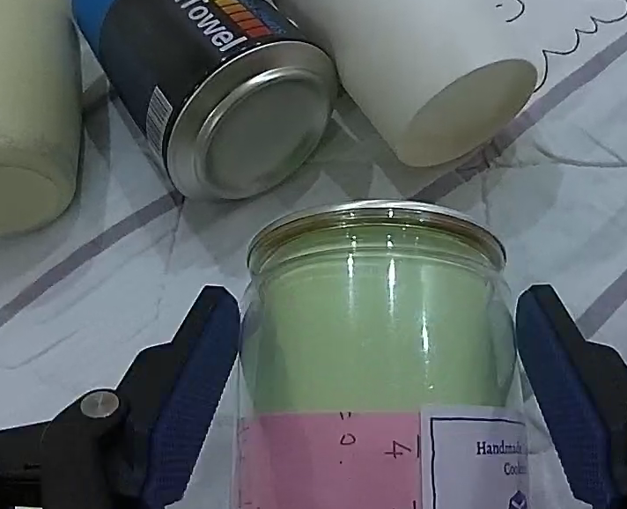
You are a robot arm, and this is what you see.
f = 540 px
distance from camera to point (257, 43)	14.5 centimeters.
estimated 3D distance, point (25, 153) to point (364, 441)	14.4 centimeters.
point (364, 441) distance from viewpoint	9.7 centimeters.
